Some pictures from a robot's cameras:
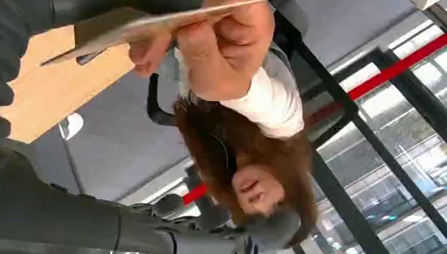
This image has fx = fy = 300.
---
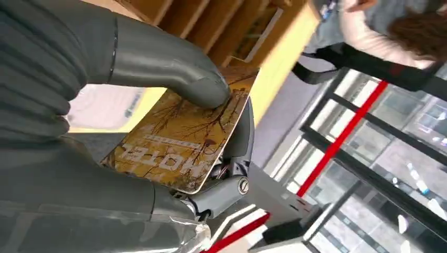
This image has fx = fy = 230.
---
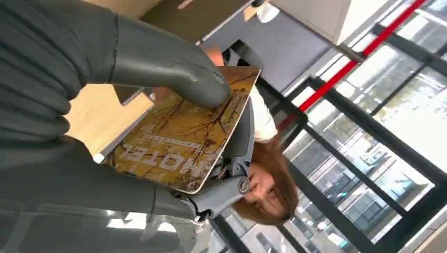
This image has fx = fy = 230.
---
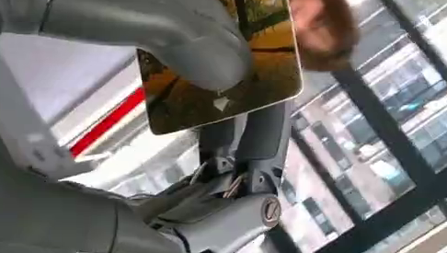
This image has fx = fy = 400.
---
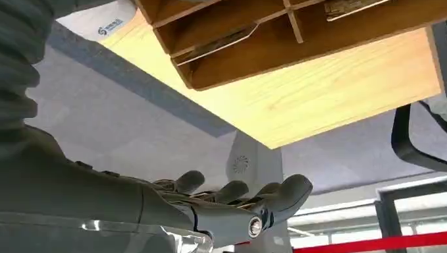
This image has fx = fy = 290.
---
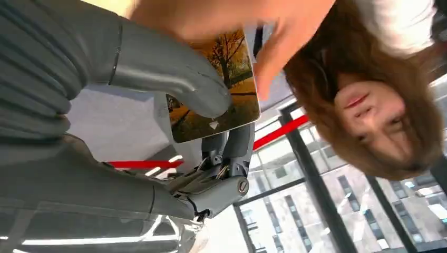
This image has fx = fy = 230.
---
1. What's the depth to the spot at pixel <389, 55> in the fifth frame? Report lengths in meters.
Around 0.36 metres.
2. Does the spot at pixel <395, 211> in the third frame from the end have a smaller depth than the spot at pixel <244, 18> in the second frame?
No.
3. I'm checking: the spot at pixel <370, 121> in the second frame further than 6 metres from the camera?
No.
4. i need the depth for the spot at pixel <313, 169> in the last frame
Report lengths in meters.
Around 2.82 metres.
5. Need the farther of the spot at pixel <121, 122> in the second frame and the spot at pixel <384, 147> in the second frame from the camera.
The spot at pixel <384, 147> in the second frame.
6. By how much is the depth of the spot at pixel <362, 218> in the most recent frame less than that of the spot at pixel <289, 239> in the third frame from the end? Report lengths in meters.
0.57 metres.
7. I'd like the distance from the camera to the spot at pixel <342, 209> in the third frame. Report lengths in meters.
Around 2.64 metres.
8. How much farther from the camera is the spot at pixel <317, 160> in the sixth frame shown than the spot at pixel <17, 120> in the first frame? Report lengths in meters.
2.20 metres.
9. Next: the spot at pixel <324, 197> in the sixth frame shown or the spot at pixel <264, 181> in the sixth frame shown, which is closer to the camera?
The spot at pixel <324, 197> in the sixth frame shown.
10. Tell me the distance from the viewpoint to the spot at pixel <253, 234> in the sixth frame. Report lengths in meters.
Around 3.10 metres.
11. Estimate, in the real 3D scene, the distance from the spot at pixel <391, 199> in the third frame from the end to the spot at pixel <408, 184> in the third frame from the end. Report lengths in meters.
Around 0.17 metres.
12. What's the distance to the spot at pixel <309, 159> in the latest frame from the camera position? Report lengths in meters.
Around 2.85 metres.
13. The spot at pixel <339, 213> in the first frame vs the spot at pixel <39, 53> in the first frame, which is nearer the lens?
The spot at pixel <39, 53> in the first frame.
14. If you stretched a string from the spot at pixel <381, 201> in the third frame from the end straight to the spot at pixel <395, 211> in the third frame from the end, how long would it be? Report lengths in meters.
Around 0.12 metres.
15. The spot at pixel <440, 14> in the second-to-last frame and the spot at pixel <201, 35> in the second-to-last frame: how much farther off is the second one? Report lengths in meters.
Around 0.05 metres.
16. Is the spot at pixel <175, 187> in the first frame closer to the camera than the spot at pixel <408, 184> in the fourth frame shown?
No.
